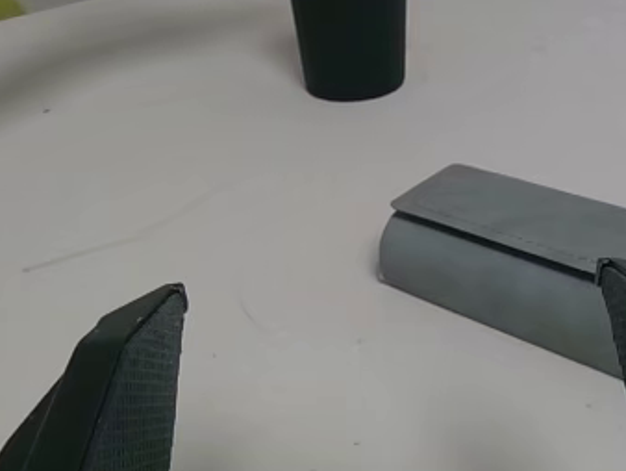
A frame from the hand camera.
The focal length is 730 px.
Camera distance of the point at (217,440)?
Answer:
It's 197 millimeters away.
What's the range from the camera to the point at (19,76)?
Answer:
471 millimeters.
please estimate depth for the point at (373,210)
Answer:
291 millimeters or so.
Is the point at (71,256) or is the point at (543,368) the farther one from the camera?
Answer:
It would be the point at (71,256).
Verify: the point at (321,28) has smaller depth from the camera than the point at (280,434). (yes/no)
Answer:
No
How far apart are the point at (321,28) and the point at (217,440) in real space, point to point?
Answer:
239 millimeters
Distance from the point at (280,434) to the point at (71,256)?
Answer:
Close to 130 millimeters.
